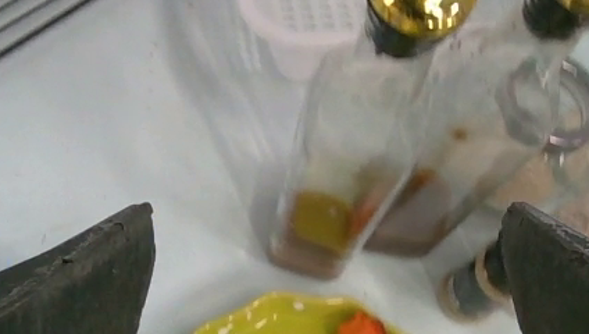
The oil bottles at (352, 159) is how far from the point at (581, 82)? 0.206 m
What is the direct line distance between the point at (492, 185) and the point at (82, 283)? 0.237 m
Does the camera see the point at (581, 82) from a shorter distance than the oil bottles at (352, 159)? no
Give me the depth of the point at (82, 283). 0.111 m
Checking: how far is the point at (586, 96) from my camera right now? 0.371 m
